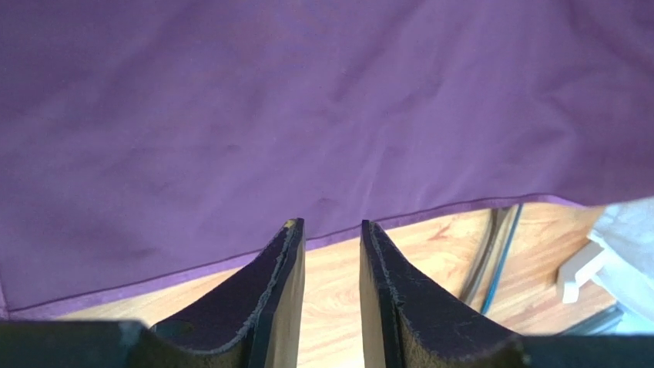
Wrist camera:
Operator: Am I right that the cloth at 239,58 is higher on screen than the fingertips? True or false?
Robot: true
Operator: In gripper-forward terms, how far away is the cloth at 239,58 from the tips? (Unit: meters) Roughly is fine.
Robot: 0.10 m
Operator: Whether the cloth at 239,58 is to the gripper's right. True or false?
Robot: false
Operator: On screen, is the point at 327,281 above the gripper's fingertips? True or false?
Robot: false
